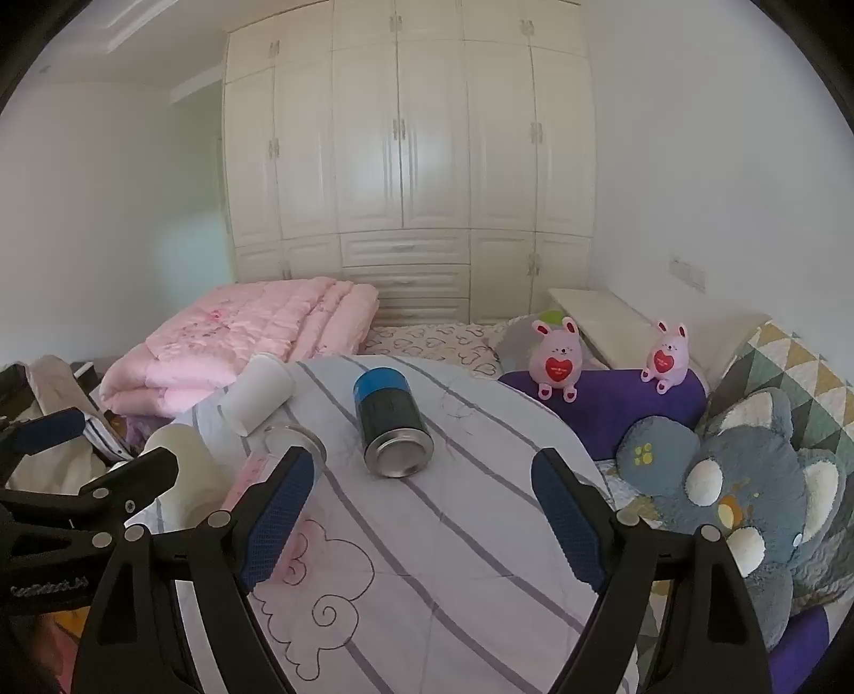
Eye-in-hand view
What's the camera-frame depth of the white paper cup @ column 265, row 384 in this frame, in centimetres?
36.6 centimetres
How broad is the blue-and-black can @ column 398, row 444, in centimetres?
5.8 centimetres
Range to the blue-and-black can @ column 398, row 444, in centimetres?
28.2 centimetres
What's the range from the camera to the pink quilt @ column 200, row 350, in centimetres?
89.5 centimetres
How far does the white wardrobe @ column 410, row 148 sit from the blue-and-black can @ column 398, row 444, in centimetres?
186.8 centimetres
